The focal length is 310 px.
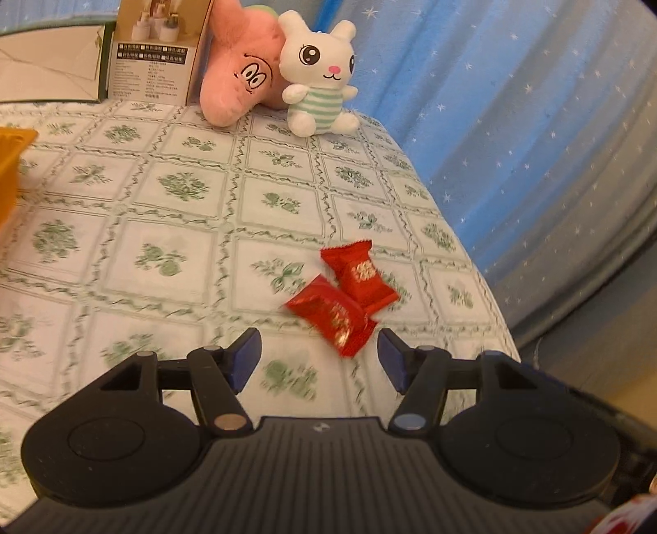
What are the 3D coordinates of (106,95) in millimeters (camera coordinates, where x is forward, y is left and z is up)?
(324, 318, 245)

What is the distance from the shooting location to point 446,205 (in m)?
0.785

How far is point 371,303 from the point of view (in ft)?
0.823

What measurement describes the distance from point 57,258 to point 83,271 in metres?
0.030

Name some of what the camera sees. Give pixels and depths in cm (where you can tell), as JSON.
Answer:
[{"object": "brown carton", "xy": [156, 54], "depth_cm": 30.4}, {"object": "orange basket", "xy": [10, 164]}, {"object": "white bunny plush", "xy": [318, 74], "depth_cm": 35.5}, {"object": "pink star plush", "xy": [238, 82], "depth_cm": 34.7}]

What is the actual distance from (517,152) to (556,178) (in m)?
0.226

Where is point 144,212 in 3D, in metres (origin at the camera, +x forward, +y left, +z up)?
(0.233, 0.153, 0.041)

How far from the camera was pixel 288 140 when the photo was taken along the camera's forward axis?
0.399m

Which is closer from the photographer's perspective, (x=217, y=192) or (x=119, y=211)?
(x=119, y=211)

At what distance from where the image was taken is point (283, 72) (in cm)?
35.9

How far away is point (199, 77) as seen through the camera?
37.2cm

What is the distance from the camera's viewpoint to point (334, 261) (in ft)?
0.849

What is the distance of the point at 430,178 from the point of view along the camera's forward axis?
0.772m

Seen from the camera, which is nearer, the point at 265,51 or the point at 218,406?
the point at 218,406

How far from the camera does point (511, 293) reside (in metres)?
0.954

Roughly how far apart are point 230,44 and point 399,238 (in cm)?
34.9

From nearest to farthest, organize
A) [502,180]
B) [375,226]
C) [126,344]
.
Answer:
[126,344], [375,226], [502,180]

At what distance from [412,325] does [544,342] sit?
1081 mm
